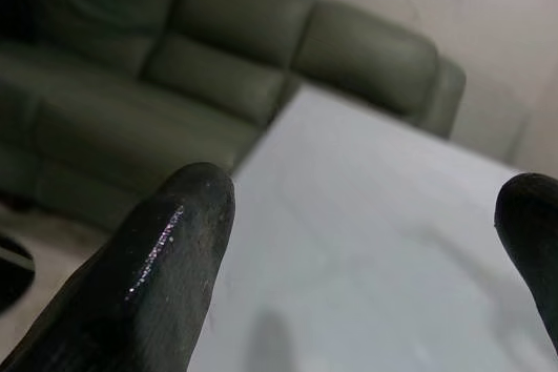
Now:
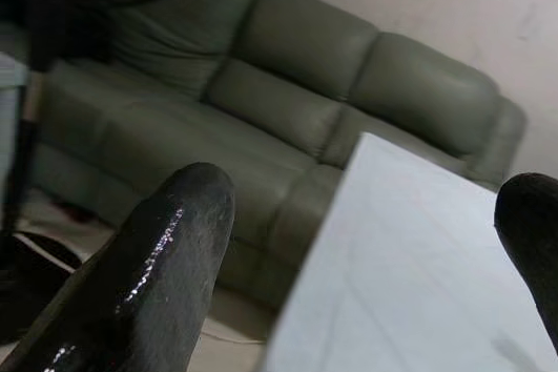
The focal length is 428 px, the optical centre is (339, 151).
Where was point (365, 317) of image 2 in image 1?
[293, 220]
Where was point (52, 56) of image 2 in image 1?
out of view
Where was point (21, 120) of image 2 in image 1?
out of view
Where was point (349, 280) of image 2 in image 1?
[279, 193]
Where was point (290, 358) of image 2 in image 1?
hidden
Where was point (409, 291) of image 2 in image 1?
[339, 203]
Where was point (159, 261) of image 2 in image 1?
on the gripper
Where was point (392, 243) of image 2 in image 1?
[325, 169]
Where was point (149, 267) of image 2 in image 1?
on the gripper
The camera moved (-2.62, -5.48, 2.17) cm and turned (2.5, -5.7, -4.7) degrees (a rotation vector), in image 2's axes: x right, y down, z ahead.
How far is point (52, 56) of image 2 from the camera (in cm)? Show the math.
Match in image 1: out of view, so can't triangulate
Depth: about 83.2 cm
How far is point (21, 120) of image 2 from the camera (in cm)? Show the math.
Match in image 1: out of view, so can't triangulate
Depth: about 85.9 cm
